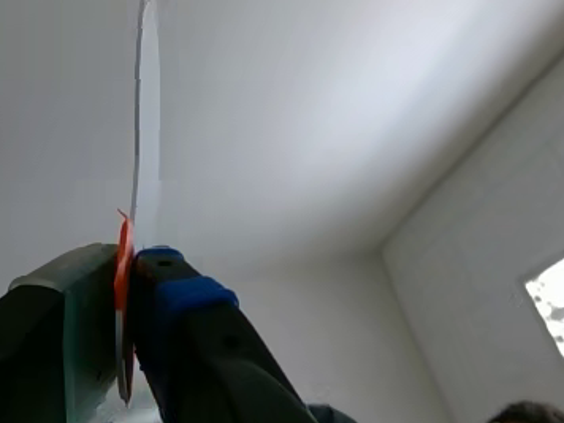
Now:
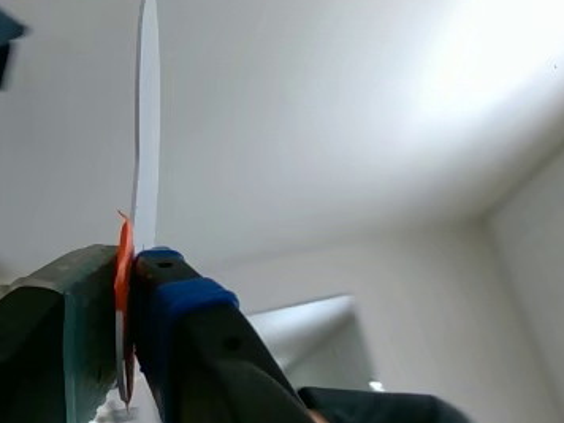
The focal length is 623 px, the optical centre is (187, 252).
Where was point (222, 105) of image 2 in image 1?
[116, 146]
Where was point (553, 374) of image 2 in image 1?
[446, 396]
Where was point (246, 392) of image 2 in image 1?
on the gripper
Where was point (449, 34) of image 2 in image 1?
[329, 78]
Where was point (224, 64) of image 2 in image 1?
[115, 105]
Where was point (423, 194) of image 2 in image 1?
[318, 228]
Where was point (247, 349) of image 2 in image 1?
on the gripper
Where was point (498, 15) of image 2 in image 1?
[372, 61]
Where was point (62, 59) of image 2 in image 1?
out of view
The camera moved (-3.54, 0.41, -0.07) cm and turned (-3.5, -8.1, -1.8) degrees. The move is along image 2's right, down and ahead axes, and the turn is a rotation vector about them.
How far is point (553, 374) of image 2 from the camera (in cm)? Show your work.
Same point in image 1: (446, 396)
Lens distortion: too large to triangulate
Depth ≈ 239.2 cm
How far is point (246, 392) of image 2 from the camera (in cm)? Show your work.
Same point in image 1: it moves with the camera, so can't triangulate
Depth ≈ 7.9 cm
